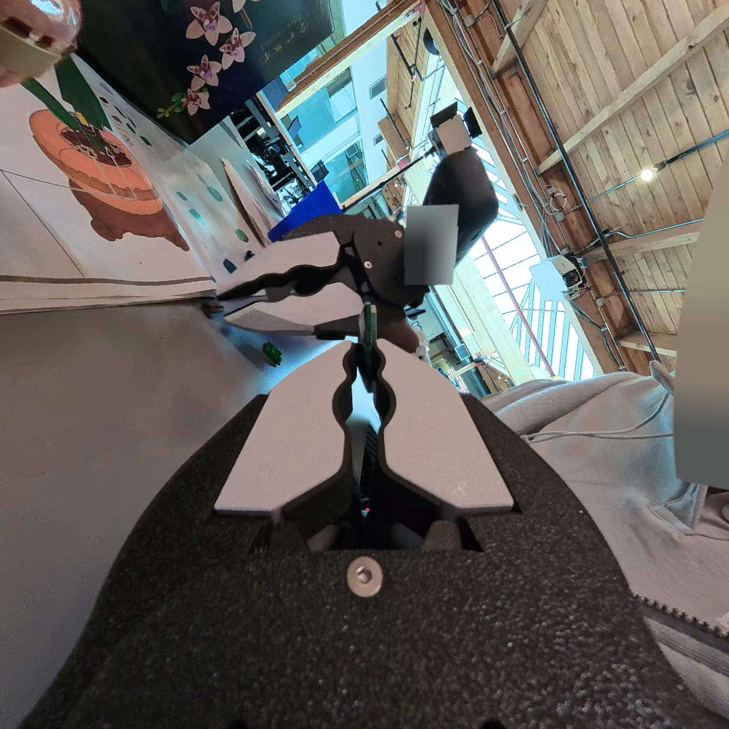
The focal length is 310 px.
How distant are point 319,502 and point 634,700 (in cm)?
5.4

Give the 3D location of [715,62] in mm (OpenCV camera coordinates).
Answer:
(2268, -1956, 1978)

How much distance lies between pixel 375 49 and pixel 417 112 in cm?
98.3

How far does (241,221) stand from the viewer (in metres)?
0.366

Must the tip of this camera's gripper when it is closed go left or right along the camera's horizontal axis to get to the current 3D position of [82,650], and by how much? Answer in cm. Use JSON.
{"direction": "left", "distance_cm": 4.2}

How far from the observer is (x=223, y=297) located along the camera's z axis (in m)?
0.190

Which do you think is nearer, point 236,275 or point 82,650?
point 82,650

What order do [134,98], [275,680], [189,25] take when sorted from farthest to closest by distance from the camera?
[134,98]
[189,25]
[275,680]

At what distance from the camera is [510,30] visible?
2857 mm

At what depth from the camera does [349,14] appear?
154.63 inches

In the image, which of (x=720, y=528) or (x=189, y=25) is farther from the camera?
(x=189, y=25)

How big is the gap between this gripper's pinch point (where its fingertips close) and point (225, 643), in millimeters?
114

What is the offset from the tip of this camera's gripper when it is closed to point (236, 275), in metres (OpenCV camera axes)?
(-0.080, -0.047, 0.048)

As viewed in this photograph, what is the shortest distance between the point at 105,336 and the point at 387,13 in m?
5.230

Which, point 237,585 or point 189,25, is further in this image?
point 189,25

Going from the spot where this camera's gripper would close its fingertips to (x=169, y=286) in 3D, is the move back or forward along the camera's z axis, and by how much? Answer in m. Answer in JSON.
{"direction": "forward", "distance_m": 0.021}

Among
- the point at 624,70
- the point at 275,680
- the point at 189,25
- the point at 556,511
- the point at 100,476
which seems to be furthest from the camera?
the point at 624,70

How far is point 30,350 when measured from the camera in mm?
93

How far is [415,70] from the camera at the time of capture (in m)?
4.396

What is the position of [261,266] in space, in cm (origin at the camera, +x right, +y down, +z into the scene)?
(-6.6, -6.3, 19.6)

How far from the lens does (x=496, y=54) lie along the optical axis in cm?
335.8

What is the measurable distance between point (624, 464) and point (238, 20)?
19.01 inches

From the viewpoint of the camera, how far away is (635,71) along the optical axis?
7.867 ft

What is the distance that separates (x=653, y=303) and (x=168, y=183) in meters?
4.589

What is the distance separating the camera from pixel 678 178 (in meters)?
2.525

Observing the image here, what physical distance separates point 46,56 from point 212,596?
0.117 meters

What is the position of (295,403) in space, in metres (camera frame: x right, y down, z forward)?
(-0.021, 0.012, 0.092)
